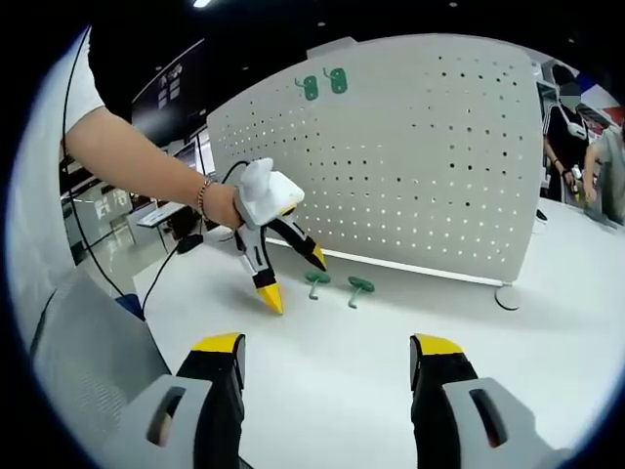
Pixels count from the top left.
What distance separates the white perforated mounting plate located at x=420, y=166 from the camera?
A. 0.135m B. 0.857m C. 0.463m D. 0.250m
D
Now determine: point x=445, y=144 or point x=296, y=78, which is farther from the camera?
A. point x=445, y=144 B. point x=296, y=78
B
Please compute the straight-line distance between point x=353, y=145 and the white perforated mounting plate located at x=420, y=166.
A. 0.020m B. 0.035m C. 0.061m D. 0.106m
D
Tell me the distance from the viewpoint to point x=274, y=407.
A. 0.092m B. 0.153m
B
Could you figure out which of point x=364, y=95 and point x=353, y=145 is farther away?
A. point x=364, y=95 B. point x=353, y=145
B
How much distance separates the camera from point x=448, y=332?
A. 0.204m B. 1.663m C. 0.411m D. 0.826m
A
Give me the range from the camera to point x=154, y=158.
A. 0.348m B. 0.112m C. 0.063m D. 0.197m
D
